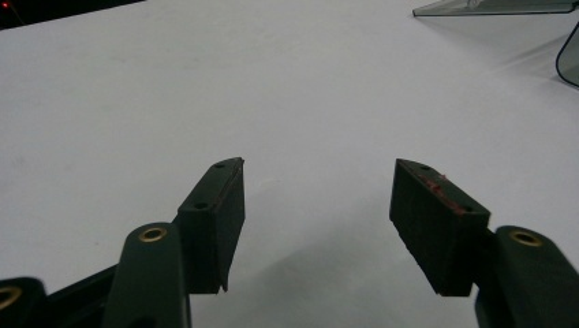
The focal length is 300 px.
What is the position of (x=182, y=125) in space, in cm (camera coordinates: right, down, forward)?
(-6.6, -2.4, 18.3)

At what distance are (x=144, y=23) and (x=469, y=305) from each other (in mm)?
337

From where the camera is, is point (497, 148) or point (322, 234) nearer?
point (322, 234)

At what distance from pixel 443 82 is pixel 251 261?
0.172 meters

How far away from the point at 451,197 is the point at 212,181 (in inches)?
2.51

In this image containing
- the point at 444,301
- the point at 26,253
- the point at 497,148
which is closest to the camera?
the point at 444,301

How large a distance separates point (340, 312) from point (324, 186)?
58 mm

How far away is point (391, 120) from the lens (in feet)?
0.580

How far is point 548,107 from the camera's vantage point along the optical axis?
17.9 cm

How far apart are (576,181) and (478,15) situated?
0.645 ft

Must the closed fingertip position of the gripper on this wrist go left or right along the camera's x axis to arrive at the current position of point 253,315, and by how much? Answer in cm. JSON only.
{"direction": "left", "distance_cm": 2.3}

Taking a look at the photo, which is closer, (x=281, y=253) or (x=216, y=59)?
(x=281, y=253)

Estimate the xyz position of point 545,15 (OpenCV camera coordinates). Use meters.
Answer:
(0.228, -0.132, 0.262)

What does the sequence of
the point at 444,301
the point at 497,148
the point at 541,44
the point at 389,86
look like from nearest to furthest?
the point at 444,301
the point at 497,148
the point at 389,86
the point at 541,44

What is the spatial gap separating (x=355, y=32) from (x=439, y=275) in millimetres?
233

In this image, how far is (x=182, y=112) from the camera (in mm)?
191

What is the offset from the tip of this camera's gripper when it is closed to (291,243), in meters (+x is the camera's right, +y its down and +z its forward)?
(-0.009, 0.027, 0.013)

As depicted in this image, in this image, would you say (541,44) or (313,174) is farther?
(541,44)

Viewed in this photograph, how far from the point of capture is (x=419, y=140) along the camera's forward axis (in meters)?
0.165

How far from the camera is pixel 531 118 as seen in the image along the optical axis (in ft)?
0.568

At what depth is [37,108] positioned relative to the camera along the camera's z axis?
202 millimetres

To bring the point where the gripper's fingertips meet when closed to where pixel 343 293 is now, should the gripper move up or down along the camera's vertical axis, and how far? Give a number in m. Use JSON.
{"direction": "down", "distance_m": 0.041}

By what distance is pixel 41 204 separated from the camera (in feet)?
0.481

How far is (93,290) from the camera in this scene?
0.203ft

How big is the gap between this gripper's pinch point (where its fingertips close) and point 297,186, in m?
0.034

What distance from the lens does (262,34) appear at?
0.261 m

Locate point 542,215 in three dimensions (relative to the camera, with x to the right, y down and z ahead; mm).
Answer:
(112, 23, 130)
